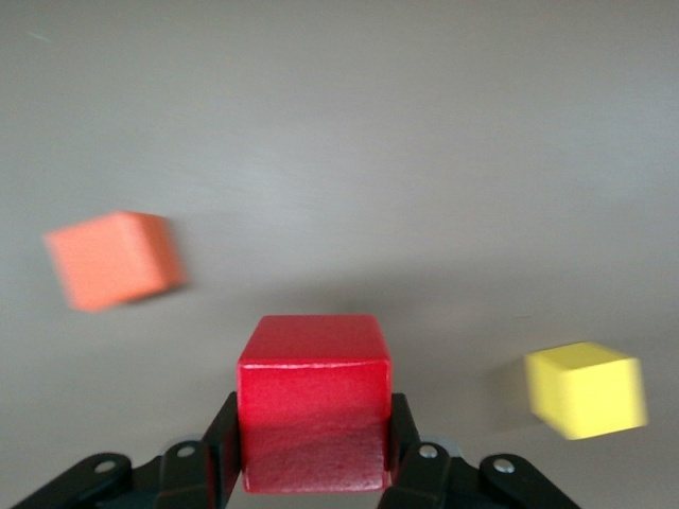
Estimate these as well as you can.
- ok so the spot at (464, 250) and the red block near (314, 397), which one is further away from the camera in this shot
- It's the spot at (464, 250).
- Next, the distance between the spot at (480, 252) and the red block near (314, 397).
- I'd say 21.9 cm.
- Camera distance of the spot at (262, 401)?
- 13.0 cm or so.
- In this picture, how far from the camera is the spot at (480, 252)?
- Looks like 31.1 cm.
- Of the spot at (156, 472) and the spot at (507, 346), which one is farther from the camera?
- The farther one is the spot at (507, 346).
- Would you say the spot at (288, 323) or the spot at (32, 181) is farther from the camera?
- The spot at (32, 181) sits farther back.
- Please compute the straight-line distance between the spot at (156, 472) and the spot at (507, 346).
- My estimate is 27.2 cm.
